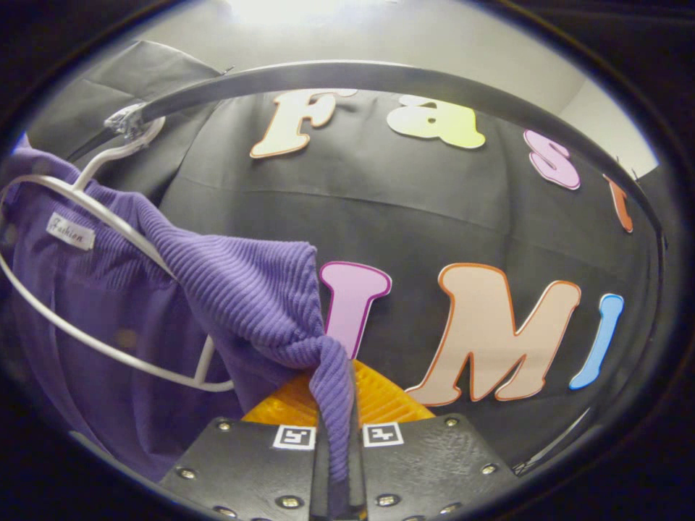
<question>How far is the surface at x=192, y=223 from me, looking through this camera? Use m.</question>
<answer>0.481 m.</answer>
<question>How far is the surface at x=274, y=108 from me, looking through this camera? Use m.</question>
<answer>0.552 m.</answer>
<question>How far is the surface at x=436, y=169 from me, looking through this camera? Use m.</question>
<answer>0.415 m.</answer>
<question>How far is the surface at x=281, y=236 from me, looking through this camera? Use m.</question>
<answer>0.447 m.</answer>
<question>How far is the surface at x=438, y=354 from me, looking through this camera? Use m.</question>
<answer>0.339 m.</answer>
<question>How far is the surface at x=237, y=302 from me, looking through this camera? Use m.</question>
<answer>0.101 m.</answer>
